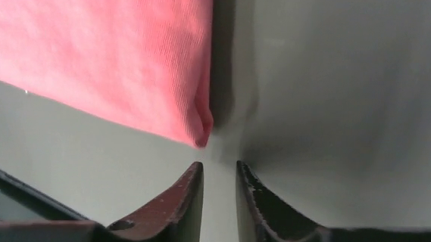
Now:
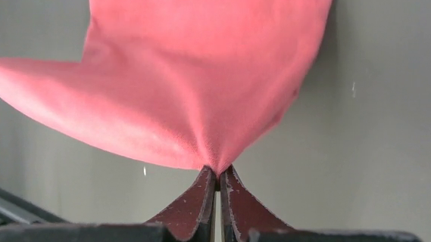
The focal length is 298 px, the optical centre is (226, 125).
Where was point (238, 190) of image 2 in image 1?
on the gripper
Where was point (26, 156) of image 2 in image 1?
out of view
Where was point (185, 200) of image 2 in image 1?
on the gripper
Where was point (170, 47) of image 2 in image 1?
out of view
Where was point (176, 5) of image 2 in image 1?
out of view
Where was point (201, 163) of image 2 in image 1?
moved
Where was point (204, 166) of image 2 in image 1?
on the gripper
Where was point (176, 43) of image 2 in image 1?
out of view
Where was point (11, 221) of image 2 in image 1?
out of view
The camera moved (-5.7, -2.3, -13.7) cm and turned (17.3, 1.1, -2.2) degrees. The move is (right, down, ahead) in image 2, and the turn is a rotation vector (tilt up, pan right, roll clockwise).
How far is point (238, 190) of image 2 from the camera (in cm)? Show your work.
Same point in image 1: it moves with the camera, so can't triangulate
Depth ≈ 10.1 cm
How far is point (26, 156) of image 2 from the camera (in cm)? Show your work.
Same point in image 1: out of view, so can't triangulate
Depth ≈ 47.3 cm
